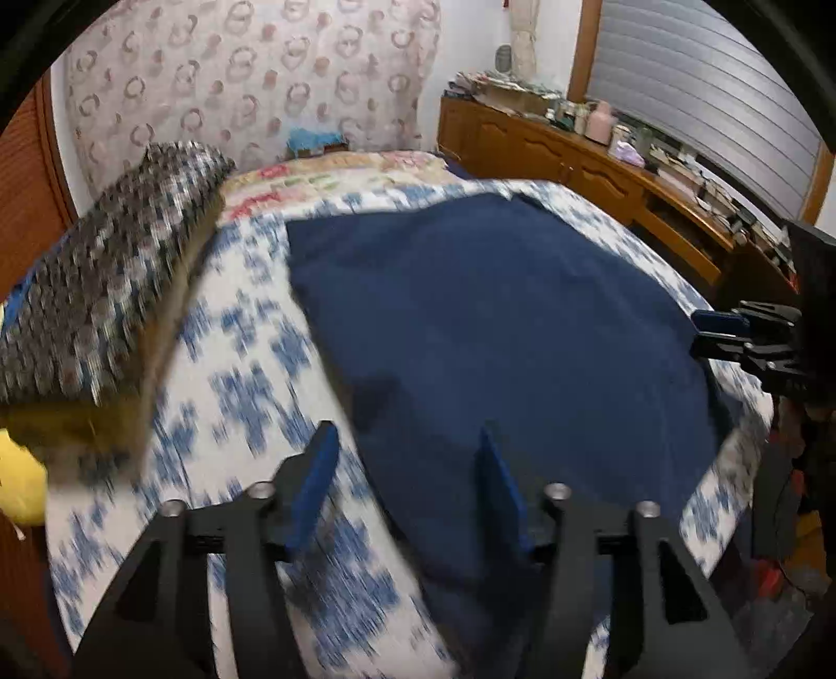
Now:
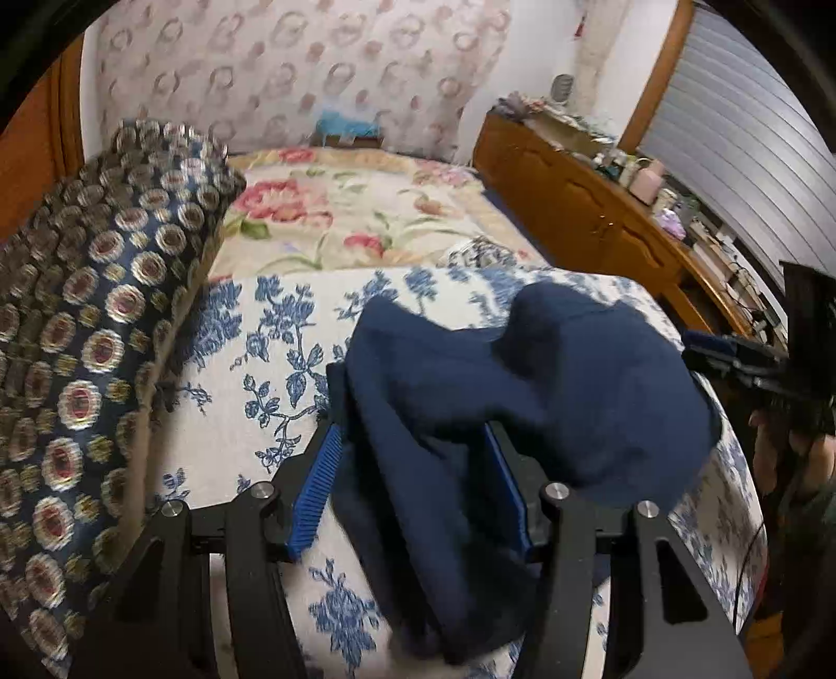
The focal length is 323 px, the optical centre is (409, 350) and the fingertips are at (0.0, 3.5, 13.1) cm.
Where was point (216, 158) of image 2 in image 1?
[215, 154]
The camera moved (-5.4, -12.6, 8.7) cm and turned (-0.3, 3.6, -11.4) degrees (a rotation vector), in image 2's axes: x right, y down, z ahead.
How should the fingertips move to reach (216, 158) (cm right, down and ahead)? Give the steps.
Same point in image 1: (215, 154)
Lens distortion: too large to triangulate
Estimated depth ≈ 14.5 cm
Right of the camera ≈ -11.9 cm
Down from the camera ≈ -11.8 cm
Offset = (right, down, depth) - fingertips = (-11.9, -11.8, 14.5) - (0.0, 3.5, 13.1) = (-11.9, -15.3, 1.4) cm
Between the fingers? no
